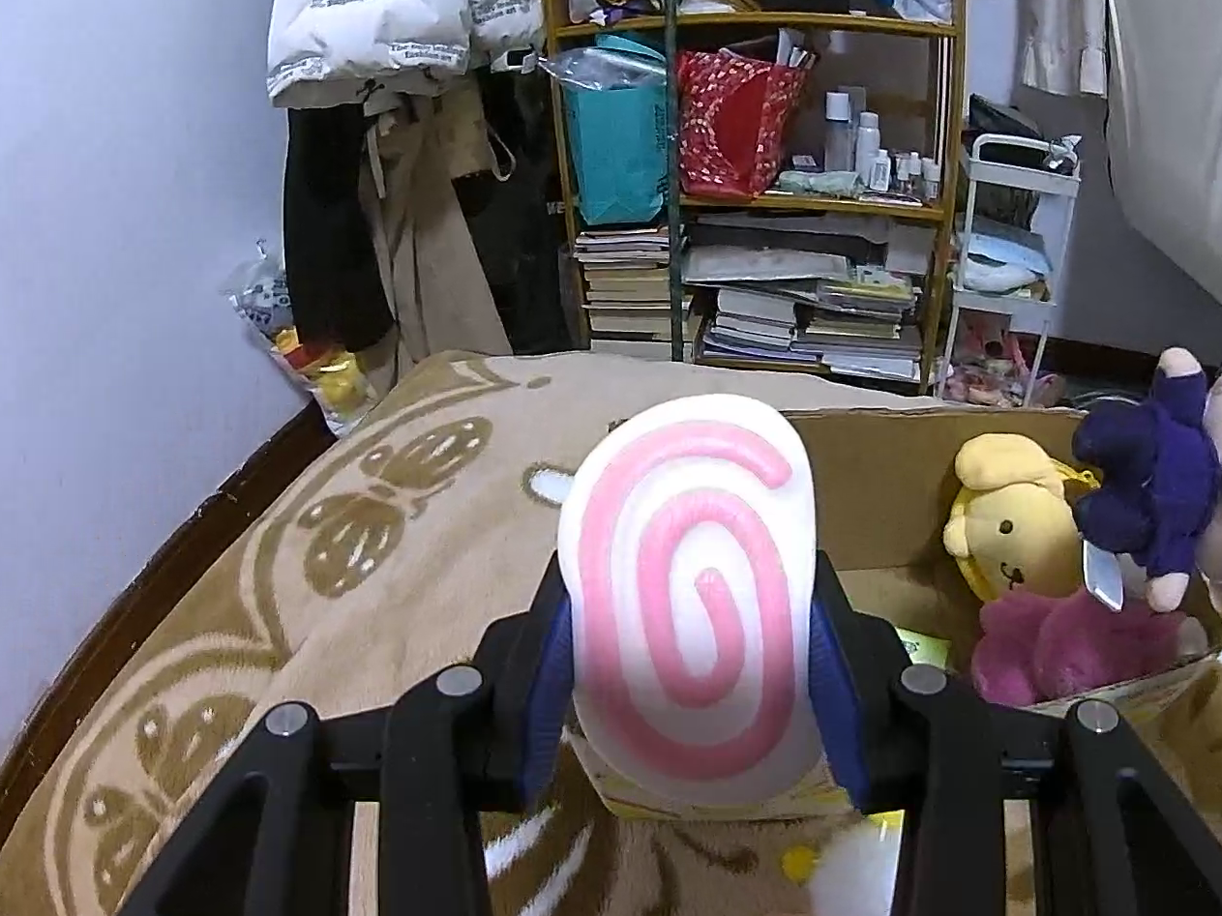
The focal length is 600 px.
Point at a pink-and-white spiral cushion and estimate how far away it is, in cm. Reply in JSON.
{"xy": [694, 586], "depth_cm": 10.1}
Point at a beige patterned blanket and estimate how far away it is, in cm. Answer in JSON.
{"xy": [312, 605], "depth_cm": 31.8}
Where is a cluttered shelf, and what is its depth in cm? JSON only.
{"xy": [756, 170], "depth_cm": 94.9}
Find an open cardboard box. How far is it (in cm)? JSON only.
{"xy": [891, 451], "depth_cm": 26.7}
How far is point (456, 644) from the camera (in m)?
0.282
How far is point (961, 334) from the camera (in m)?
1.158
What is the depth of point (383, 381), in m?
1.052
